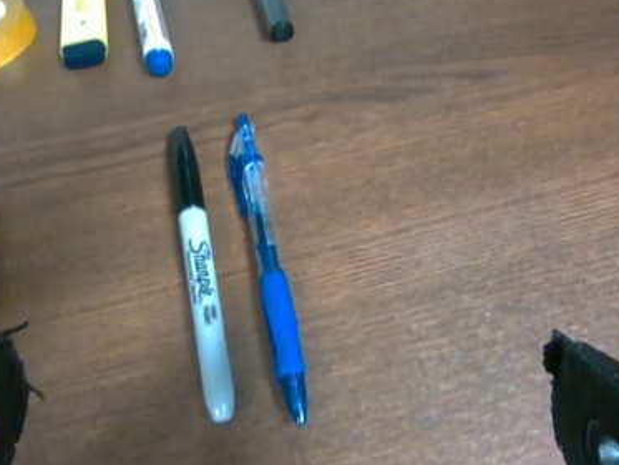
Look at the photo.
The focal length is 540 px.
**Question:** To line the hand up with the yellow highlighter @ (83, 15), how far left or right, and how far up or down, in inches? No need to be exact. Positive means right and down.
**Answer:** [-5, -1]

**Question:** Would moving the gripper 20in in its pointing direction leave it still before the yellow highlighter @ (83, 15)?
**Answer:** No.

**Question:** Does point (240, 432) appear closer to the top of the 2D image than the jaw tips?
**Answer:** No.

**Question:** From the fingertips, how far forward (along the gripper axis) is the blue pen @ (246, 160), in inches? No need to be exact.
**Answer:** 6

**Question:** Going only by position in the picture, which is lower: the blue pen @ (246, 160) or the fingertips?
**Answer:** The fingertips.

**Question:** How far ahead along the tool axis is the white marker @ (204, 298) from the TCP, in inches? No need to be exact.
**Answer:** 4

